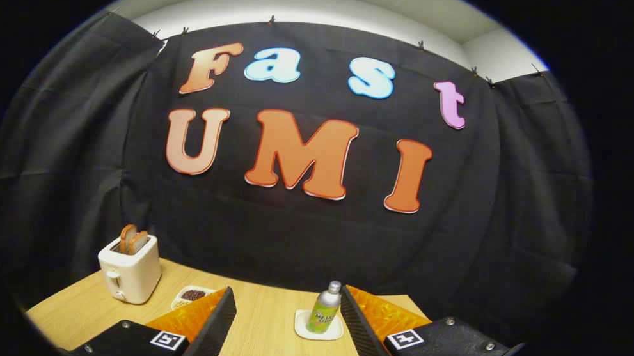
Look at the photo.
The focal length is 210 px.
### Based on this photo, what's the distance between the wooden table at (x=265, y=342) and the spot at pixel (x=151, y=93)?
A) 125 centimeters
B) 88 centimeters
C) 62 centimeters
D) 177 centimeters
A

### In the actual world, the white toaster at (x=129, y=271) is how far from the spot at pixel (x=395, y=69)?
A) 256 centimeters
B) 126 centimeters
B

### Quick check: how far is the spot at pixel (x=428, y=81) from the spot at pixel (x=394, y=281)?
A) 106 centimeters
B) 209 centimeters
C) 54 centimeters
A

